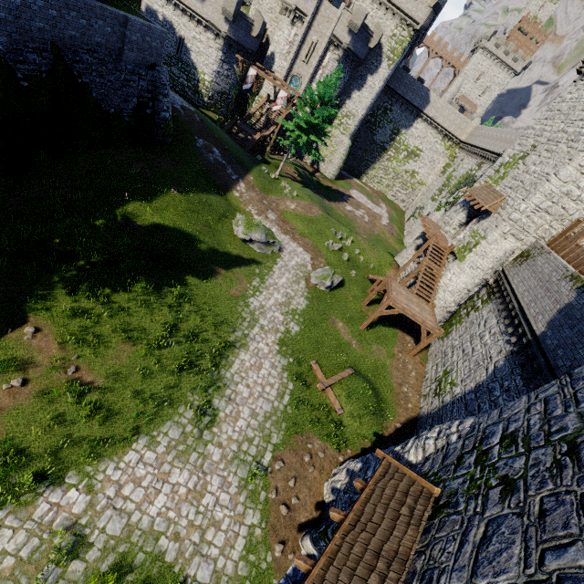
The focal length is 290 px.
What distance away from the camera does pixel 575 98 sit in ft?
67.1

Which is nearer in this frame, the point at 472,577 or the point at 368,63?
the point at 472,577

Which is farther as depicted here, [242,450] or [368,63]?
[368,63]

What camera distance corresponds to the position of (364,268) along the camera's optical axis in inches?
1109

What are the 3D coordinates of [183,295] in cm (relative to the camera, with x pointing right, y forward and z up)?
(-542, 1464, -16)

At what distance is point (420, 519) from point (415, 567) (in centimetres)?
99

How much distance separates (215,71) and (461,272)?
36.6 metres

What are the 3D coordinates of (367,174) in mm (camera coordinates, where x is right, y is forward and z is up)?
(13148, 51000, 20480)

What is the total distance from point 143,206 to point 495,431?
18.0 metres

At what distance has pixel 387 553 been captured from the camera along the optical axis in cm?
551

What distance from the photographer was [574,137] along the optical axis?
1811cm

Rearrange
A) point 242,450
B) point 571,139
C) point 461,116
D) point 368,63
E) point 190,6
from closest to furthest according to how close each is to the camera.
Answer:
point 242,450
point 571,139
point 190,6
point 368,63
point 461,116

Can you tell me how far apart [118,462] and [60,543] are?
6.52ft

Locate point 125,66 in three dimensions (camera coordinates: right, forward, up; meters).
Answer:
(-9.40, 16.48, 12.75)

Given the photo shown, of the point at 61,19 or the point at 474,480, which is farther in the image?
the point at 61,19

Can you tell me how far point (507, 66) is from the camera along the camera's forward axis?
65.2 meters

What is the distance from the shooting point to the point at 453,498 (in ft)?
20.1

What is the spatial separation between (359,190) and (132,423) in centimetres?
4483

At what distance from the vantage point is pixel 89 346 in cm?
1069

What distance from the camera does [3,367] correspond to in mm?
8875

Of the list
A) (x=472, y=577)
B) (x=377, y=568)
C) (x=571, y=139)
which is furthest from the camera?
(x=571, y=139)

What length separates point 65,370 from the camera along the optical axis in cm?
962

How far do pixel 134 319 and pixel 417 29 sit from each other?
4496 centimetres
